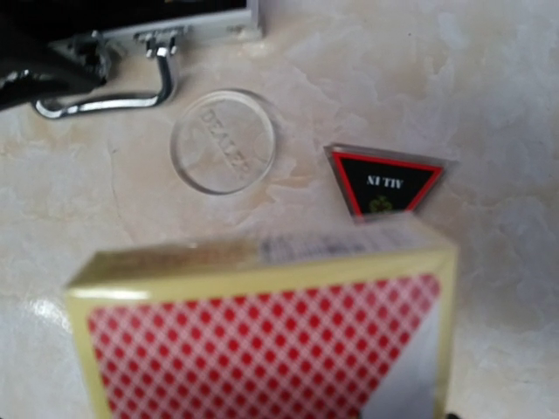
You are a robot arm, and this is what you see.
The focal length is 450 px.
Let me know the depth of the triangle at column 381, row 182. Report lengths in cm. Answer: I'd say 23.4 centimeters.
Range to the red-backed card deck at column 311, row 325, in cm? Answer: 7.1 centimeters, roughly.
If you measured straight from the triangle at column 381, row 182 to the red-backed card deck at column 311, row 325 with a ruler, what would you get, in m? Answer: It comes to 0.174 meters.
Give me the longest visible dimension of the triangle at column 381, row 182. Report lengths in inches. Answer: It comes to about 2.0 inches.
